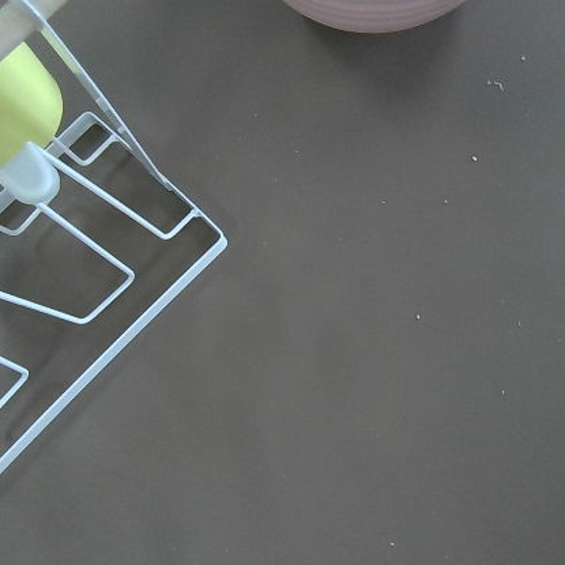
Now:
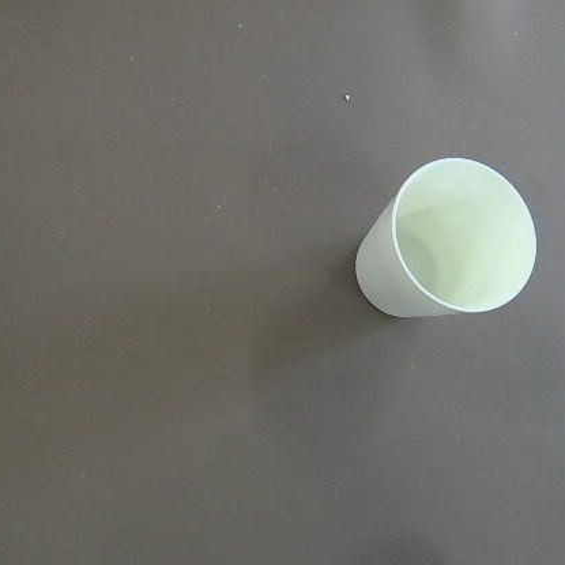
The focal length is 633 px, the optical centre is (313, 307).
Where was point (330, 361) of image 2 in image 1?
out of view
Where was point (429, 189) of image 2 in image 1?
out of view
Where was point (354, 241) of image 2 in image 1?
out of view
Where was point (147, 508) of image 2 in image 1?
out of view
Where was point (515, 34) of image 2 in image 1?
out of view
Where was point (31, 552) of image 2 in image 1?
out of view
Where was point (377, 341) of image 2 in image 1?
out of view
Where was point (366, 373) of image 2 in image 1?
out of view
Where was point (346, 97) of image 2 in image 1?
out of view
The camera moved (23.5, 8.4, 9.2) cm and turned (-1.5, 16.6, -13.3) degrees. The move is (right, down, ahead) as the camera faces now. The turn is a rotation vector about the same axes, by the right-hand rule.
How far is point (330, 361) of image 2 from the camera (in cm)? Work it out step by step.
Match in image 1: out of view, so can't triangulate
Depth by eye: about 36.1 cm
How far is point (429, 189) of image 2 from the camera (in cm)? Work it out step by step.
Match in image 1: out of view, so can't triangulate
Depth by eye: about 33.7 cm
